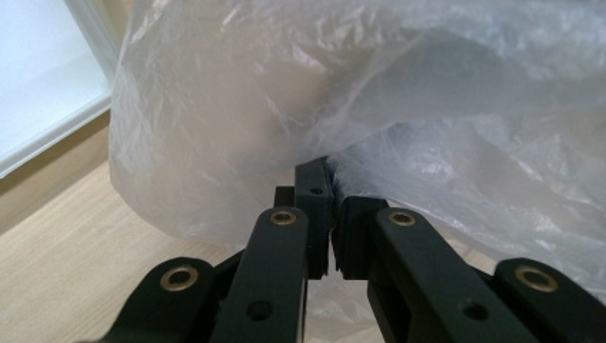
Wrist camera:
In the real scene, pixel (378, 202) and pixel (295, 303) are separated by 41 millimetres, point to point.
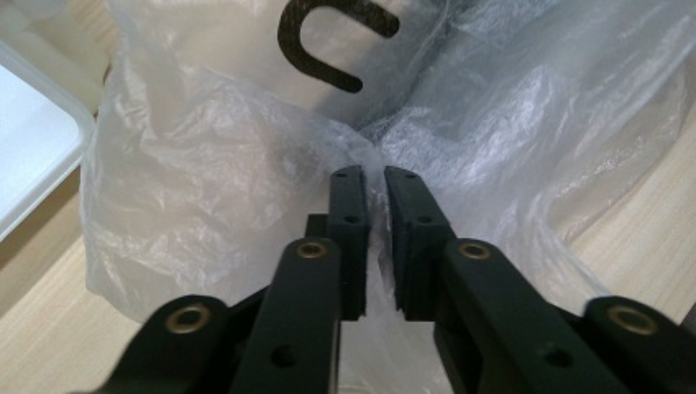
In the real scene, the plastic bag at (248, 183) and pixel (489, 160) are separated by 98 millimetres, point to point.
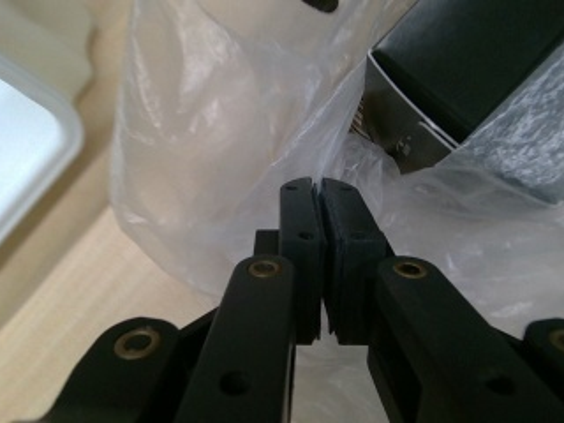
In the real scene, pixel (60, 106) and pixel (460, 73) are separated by 118 millimetres, point to point.
